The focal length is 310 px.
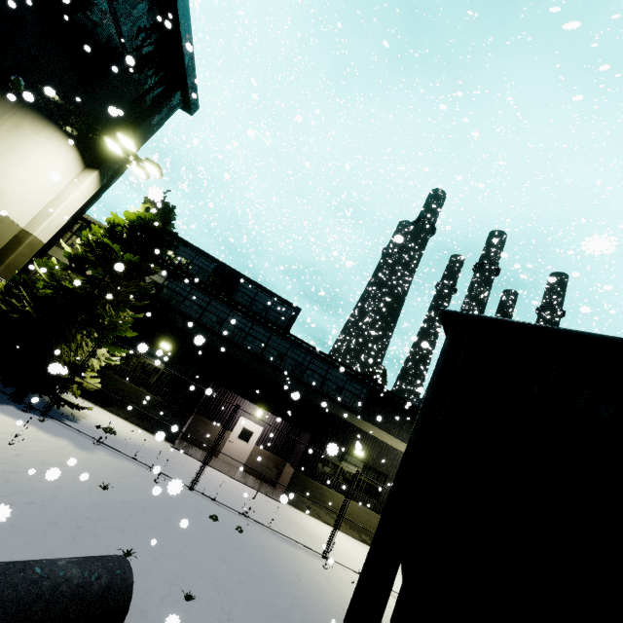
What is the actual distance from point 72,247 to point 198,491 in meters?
13.9

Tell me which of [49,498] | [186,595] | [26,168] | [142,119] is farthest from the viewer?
[142,119]

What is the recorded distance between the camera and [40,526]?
535 centimetres

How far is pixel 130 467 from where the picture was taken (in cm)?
984

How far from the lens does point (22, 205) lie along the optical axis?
39.5ft

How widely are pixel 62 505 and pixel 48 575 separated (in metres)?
3.00

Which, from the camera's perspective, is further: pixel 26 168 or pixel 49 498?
pixel 26 168

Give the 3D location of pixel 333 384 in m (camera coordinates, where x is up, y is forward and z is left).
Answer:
(-4.25, 18.03, -1.27)

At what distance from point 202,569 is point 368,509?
41.3 feet

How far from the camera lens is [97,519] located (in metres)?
6.39

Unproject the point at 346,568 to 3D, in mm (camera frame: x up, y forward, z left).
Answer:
(-9354, 11359, -1260)

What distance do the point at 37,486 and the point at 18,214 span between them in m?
10.9

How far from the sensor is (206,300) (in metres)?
17.3

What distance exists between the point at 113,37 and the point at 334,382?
18.1 m

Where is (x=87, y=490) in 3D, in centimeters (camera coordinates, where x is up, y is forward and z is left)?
(-415, 723, 521)

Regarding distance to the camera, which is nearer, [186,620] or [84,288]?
[186,620]

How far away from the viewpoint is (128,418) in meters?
14.9

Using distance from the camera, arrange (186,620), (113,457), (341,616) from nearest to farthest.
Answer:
1. (186,620)
2. (341,616)
3. (113,457)

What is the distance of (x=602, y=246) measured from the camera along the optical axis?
1.71m

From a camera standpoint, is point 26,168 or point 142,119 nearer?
point 26,168

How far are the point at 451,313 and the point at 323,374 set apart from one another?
53.9 feet

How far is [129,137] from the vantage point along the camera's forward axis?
40.2 feet

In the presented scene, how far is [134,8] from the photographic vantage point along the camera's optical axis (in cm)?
1184
